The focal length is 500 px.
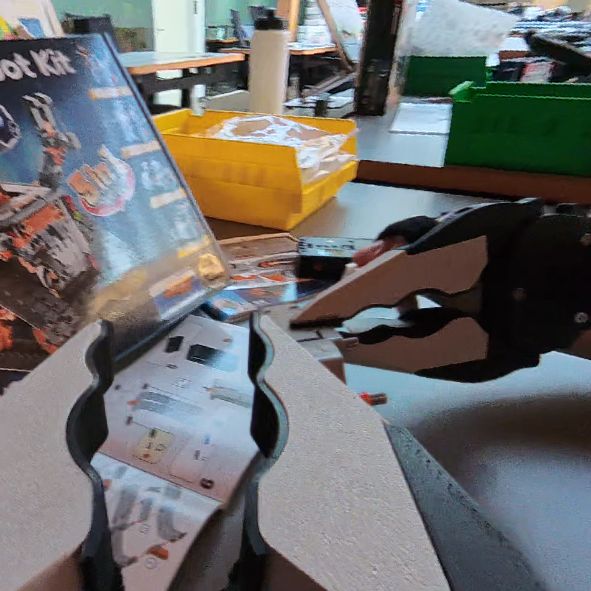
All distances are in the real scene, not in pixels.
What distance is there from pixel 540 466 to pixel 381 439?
27.2cm

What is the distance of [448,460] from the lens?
31.7 centimetres

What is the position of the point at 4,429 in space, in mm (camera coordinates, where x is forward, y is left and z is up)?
(80, 53, -24)

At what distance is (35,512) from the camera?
0.065 m

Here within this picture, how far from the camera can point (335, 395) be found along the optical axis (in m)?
0.103

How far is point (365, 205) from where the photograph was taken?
77.7 cm

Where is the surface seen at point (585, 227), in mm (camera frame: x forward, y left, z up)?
(294, -137, 29)

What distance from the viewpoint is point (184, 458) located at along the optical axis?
0.276 m

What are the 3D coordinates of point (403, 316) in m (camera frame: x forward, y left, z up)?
(0.302, -0.055, -0.015)

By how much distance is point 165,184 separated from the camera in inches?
15.94

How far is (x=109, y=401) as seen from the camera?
1.018 ft

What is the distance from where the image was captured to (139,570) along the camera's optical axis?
0.201m

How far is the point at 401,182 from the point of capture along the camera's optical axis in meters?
0.947
